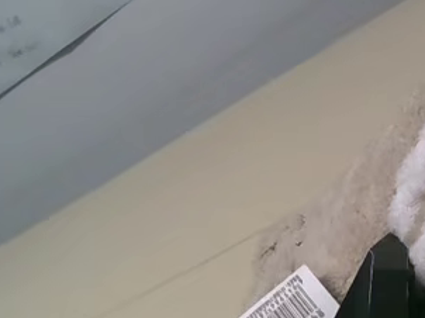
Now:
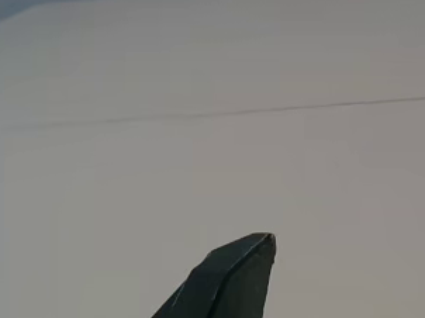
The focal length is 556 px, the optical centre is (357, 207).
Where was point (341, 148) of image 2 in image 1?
[207, 313]
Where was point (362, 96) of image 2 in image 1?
[229, 253]
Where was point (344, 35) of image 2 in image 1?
[227, 190]
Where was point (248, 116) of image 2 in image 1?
[151, 304]
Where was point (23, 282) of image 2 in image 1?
out of view
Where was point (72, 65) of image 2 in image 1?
[33, 297]
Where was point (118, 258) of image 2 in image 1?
out of view
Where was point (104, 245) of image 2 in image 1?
out of view
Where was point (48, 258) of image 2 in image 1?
out of view
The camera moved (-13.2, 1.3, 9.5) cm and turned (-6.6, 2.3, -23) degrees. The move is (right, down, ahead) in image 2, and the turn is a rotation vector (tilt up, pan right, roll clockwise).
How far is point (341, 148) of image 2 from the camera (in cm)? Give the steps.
Same point in image 1: (207, 313)
Lens distortion: small
With the camera's turn undone = (207, 313) rotated by (6.6, -2.3, 23) degrees = (168, 179)
Parallax in x = 168 - 341 = -173 px
Pixels from centre = 168 - 357 = -189 px
Depth = (focal length · move right - pixels from centre · move ahead) / parallax = (556 · (-13.2) - (-189) · 9.5) / (-173) = (-7339.2 - (-1795.5)) / (-173) = -5543.7 / (-173) = 32.0 cm
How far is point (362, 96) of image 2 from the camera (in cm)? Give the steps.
Same point in image 1: (229, 253)
Lens distortion: small
With the camera's turn undone = (229, 253) rotated by (6.6, -2.3, 23) degrees = (210, 132)
Parallax in x = 210 - 362 = -152 px
Pixels from centre = 210 - 357 = -147 px
Depth = (focal length · move right - pixels from centre · move ahead) / parallax = (556 · (-13.2) - (-147) · 9.5) / (-152) = (-7339.2 - (-1396.5)) / (-152) = -5942.7 / (-152) = 39.1 cm
